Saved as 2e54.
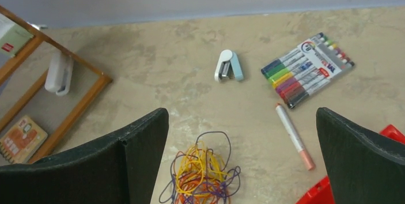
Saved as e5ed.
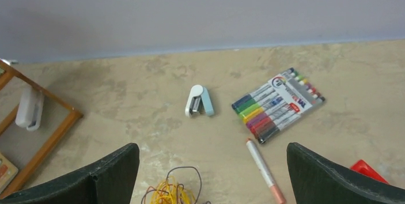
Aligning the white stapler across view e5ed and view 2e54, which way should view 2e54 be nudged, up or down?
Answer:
Down
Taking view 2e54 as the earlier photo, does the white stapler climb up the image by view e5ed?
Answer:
No
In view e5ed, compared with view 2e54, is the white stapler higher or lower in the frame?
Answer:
Lower
